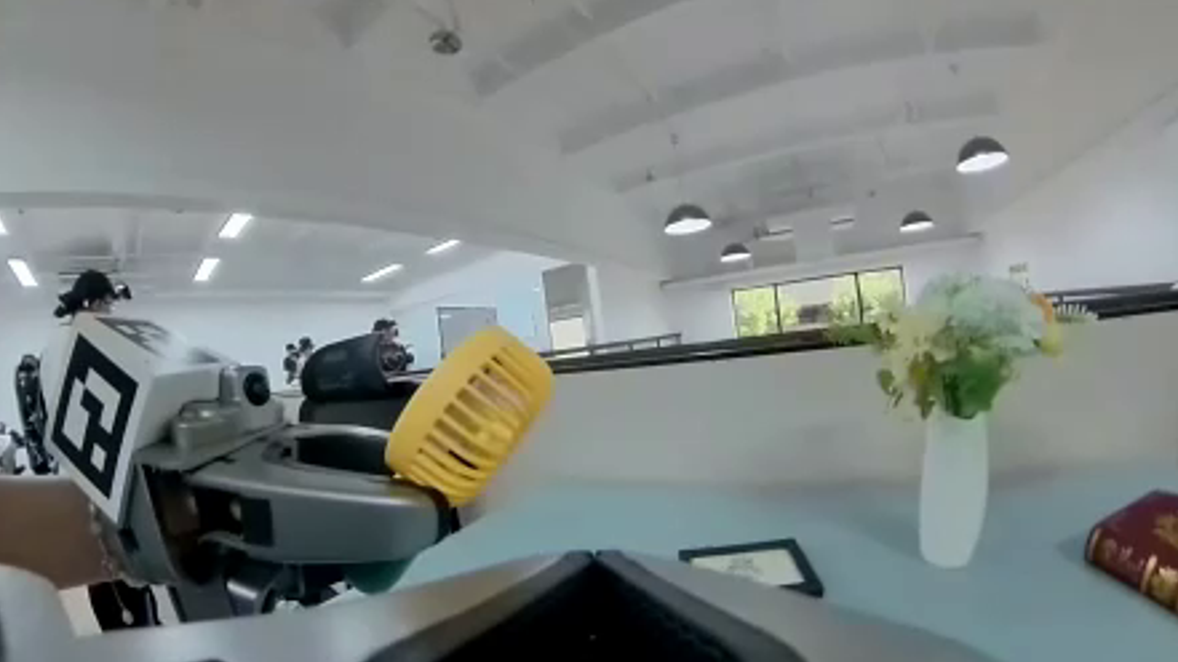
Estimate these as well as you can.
**Question:** With the gripper opened to 2 cm, will the fan fit between the fingers? (yes/no)
Not visible? Then just say "absent".
**Answer:** No

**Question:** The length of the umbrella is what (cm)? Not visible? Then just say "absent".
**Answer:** absent

